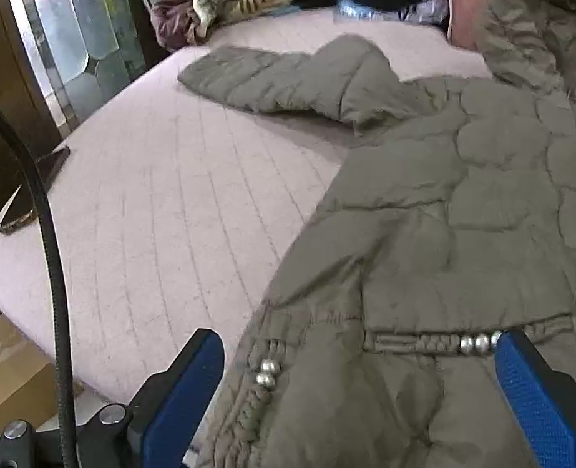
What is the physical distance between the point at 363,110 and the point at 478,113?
143 millimetres

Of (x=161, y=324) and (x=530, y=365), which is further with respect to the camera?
(x=161, y=324)

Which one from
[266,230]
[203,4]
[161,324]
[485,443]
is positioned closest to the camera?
[485,443]

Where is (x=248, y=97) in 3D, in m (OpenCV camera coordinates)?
(-0.057, -0.179, 0.487)

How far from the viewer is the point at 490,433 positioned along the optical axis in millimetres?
166

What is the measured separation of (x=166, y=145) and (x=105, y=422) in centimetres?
43.9

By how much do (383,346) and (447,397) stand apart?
1.95 inches

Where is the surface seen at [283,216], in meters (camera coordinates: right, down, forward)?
(-0.005, -0.015, 0.341)

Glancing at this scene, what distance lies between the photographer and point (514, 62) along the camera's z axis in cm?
41.4

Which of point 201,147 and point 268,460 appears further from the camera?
point 201,147

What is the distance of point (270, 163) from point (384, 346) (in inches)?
9.70

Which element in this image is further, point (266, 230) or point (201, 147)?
point (201, 147)

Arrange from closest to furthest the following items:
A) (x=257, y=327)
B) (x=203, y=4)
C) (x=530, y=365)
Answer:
1. (x=530, y=365)
2. (x=257, y=327)
3. (x=203, y=4)

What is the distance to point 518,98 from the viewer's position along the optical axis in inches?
15.51

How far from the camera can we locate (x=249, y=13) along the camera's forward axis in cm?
75.4

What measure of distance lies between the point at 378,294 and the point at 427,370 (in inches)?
2.26

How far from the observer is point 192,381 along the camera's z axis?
9.3cm

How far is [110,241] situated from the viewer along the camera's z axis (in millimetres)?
357

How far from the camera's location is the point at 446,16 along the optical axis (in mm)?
651

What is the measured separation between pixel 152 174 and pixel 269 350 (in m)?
0.286

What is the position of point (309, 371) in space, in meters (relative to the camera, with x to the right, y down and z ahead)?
(0.010, 0.075, 0.201)

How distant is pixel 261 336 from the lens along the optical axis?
0.229 metres

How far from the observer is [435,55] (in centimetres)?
57.7
